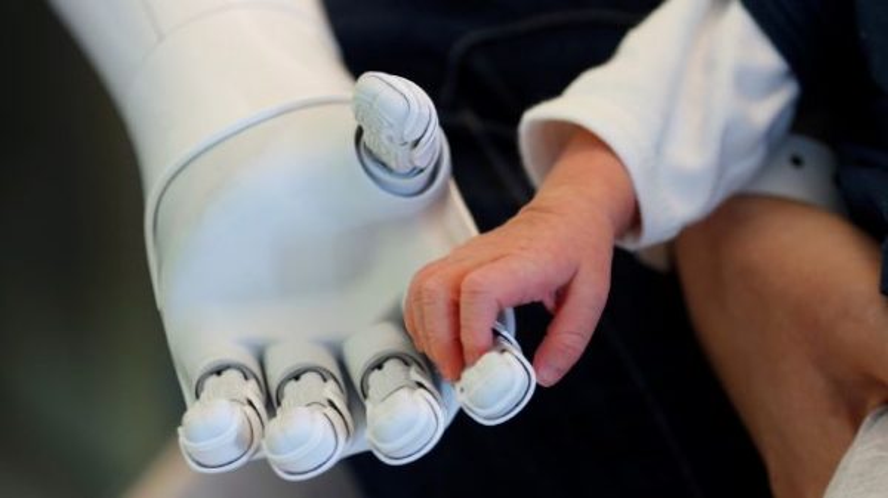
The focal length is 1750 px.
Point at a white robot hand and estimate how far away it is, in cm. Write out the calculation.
Pixel: (320, 288)
Endpoints: (305, 478), (364, 76)
Size in pixels = sqrt((364 - 305)**2 + (478 - 76)**2) = 406 px
Actual size ~ 10.0 cm
Depth = focal length * actual size / size in pixels = 1750 * 10.0 / 406 = 43.1 cm
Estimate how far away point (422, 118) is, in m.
0.401
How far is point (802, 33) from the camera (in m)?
0.486
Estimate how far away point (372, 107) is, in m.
0.398
